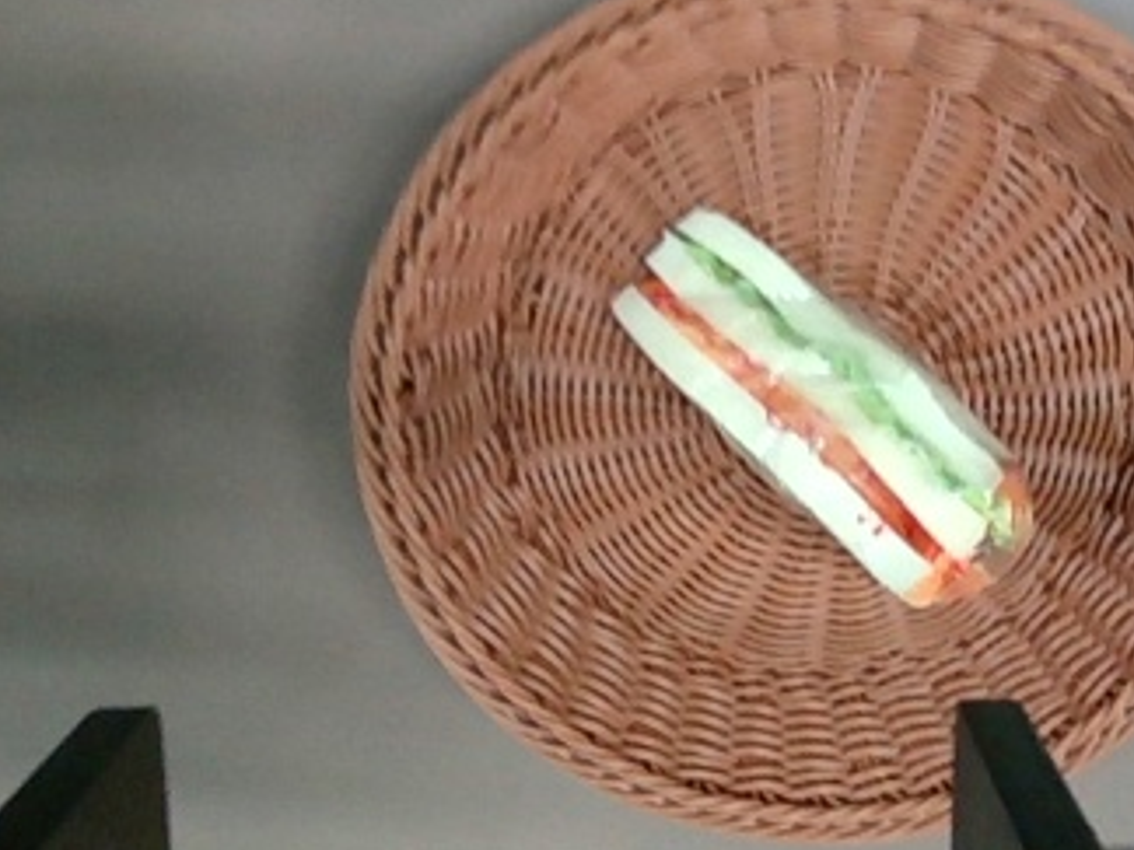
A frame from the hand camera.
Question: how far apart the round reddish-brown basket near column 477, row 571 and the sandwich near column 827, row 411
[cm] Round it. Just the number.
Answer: 15

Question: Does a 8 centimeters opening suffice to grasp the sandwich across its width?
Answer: yes

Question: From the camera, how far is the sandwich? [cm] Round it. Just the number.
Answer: 38

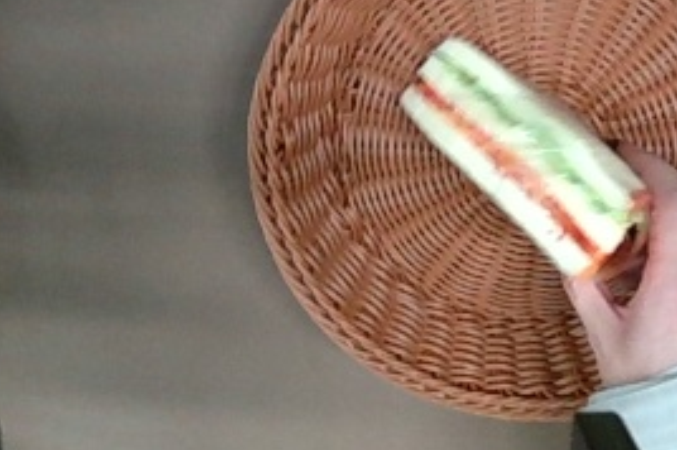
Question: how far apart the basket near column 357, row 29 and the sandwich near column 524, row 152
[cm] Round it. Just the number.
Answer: 12

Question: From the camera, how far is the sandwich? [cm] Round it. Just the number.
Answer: 46

